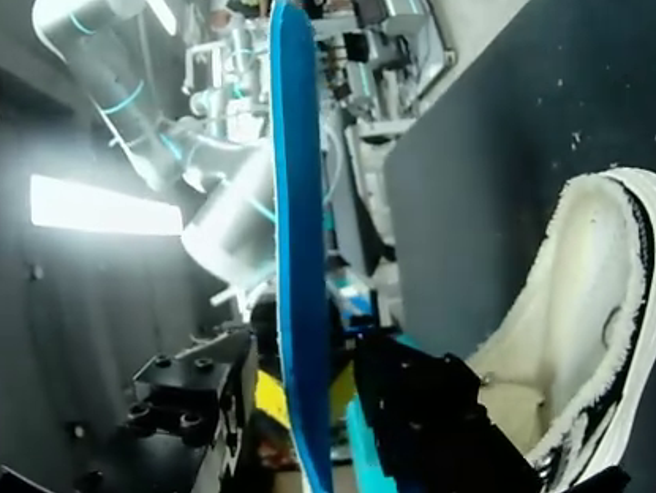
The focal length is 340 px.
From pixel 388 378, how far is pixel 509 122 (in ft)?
0.814

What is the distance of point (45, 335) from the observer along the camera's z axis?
190.3 cm

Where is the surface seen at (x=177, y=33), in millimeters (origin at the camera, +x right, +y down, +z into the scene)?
(-2366, -3360, 4152)

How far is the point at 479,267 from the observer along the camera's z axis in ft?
1.139

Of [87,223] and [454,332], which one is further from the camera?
[87,223]

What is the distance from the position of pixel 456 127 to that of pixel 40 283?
2.948 m

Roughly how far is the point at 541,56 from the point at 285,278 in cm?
23.2

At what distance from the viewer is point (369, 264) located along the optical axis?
1329 millimetres

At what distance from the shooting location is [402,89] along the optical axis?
2228 mm

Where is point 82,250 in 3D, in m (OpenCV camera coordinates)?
(-2.285, 0.092, 2.537)

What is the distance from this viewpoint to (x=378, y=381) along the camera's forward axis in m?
0.084

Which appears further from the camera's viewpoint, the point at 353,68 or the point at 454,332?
the point at 353,68

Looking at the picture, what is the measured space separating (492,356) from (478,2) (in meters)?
1.580

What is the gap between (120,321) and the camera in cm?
302.4

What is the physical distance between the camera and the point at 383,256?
1337 mm

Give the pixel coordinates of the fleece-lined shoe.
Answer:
[580, 302]

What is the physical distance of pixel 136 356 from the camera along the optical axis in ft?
10.468

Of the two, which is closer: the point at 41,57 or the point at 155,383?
the point at 155,383

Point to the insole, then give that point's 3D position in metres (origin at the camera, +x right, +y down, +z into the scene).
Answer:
(293, 223), at (-0.008, -0.005, 0.072)
